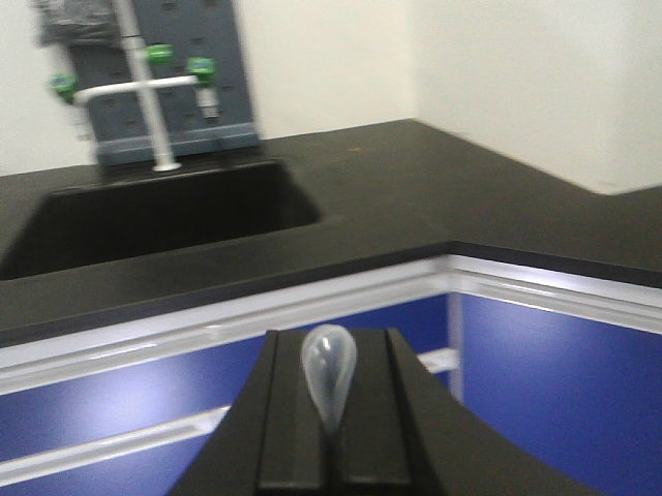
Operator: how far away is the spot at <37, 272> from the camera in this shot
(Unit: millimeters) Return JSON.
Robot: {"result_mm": 925}
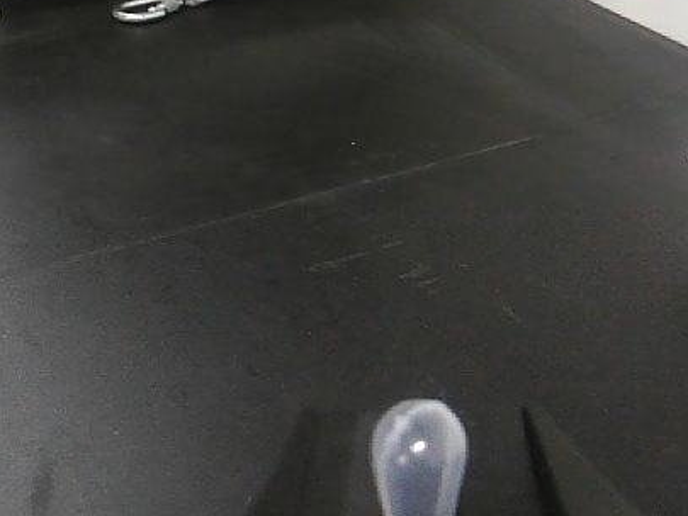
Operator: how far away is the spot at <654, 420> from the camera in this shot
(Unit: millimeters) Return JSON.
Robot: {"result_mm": 363}
